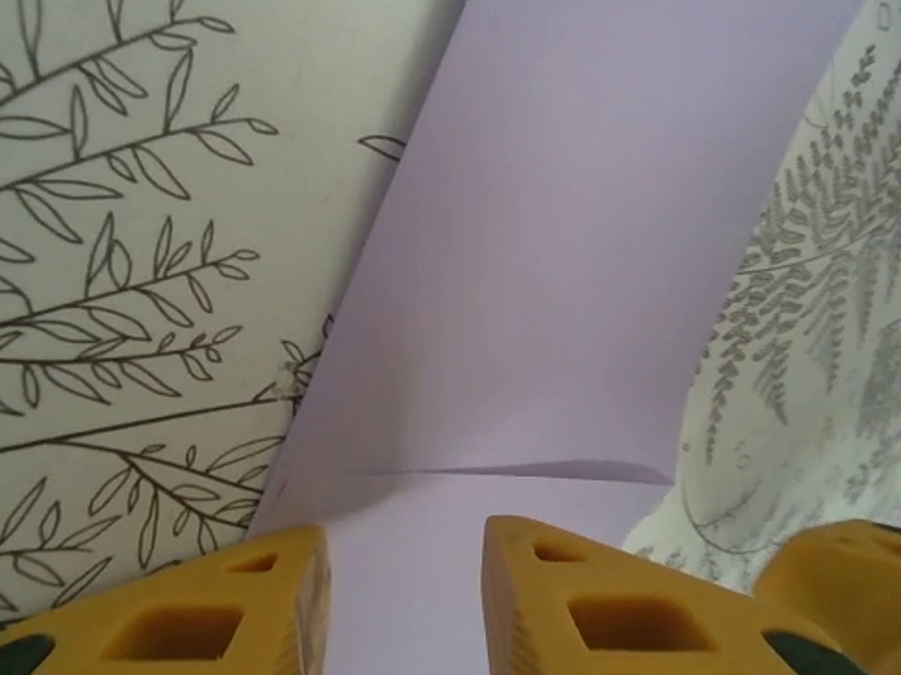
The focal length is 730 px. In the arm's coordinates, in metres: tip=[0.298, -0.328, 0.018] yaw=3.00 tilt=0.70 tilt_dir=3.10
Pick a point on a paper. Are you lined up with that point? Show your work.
Paper: pixel (620, 210)
Where the gripper would land, going straight down: (368, 527)
Offset right in the image ~ 0.050 m
Offset up in the image ~ 0.035 m
Image right, in the arm's axes = (cos(yaw), sin(yaw)) = (cos(3.00), sin(3.00)) = (-0.990, 0.141)
Image up, in the arm's axes = (-sin(yaw), cos(yaw)) = (-0.141, -0.990)
Move = offset right * image right + offset up * image up = 0.050 * (-0.990, 0.141) + 0.035 * (-0.141, -0.990) = (-0.054, -0.028) m
Goal = tip + move = (0.298, -0.328) + (-0.054, -0.028) = (0.244, -0.356) m
Distance to move = sqrt((-0.054)**2 + (-0.028)**2) = 0.061 m
Lined up (within 0.02 m)? 0.061 >= 0.02, so no
